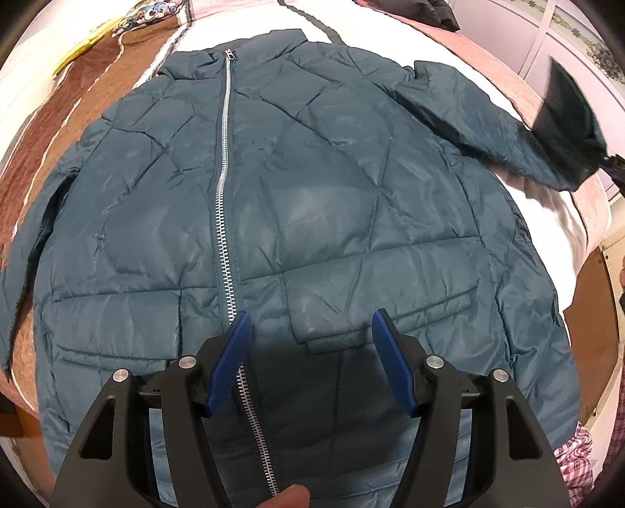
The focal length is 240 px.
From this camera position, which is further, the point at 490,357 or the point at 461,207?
the point at 461,207

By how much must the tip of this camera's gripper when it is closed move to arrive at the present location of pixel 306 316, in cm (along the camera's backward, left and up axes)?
(-0.8, 0.2, -0.1)

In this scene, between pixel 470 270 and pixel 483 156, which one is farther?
pixel 483 156

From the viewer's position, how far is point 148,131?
202 mm

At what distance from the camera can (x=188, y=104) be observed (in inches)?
8.67

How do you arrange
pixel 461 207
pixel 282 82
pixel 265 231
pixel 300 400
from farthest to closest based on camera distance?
pixel 282 82
pixel 461 207
pixel 265 231
pixel 300 400

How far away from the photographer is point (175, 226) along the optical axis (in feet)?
0.49

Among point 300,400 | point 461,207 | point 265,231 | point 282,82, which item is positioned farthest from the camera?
point 282,82

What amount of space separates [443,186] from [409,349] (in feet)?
0.52

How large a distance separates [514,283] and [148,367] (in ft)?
0.96

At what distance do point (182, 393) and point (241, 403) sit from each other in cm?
8.5

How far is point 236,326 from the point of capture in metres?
0.10

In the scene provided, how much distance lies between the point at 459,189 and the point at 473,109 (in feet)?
0.39

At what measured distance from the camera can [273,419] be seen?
12.5 centimetres

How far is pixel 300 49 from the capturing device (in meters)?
0.26

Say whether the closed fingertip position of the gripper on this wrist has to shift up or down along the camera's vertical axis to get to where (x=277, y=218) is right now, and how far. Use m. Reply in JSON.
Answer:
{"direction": "up", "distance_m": 0.060}

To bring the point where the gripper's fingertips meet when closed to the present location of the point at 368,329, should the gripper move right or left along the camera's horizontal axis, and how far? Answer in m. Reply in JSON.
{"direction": "right", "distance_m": 0.036}

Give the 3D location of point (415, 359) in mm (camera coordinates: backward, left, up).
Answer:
(-76, -38, -38)

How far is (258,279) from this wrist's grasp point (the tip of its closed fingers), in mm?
42

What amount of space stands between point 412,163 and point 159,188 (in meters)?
0.21

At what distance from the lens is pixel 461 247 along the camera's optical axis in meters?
0.16

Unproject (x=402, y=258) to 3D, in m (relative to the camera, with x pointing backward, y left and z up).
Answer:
(-0.156, -0.063, -0.002)

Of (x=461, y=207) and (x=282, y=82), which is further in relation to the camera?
(x=282, y=82)

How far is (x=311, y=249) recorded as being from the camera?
0.15 m

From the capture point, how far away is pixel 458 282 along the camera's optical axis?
0.499ft

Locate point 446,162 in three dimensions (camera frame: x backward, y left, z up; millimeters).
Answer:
(-196, -132, 91)

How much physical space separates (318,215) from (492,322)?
0.519 ft
